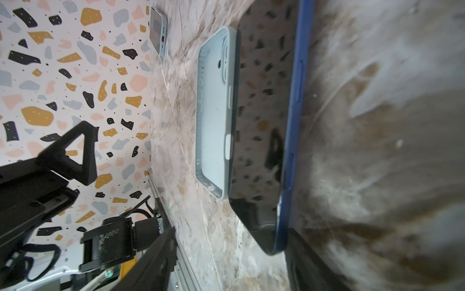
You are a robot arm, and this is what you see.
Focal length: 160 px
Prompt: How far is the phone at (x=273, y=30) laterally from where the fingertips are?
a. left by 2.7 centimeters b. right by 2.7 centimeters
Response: b. right by 2.7 centimeters

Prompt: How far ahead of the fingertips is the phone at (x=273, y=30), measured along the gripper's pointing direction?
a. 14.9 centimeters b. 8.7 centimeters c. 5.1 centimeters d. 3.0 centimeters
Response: c. 5.1 centimeters

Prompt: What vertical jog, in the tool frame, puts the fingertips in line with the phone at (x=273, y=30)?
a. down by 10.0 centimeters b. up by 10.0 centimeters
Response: b. up by 10.0 centimeters

